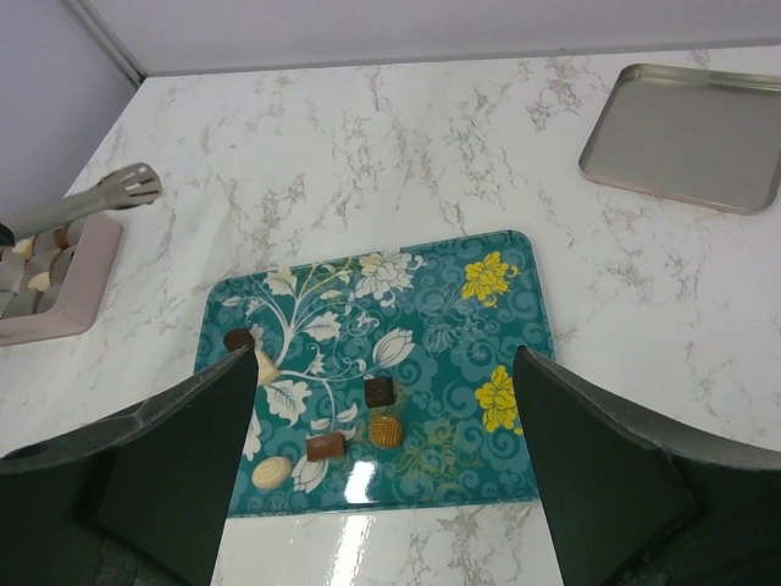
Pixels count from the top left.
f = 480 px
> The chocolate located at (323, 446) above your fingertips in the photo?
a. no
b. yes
a. no
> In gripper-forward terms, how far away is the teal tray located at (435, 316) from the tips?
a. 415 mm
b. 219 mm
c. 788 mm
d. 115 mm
b. 219 mm
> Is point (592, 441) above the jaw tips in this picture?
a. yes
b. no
b. no
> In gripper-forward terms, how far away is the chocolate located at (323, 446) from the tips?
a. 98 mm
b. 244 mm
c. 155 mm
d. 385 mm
a. 98 mm
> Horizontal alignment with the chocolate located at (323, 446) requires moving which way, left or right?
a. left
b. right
a. left
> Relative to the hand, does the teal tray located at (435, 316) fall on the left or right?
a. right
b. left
a. right
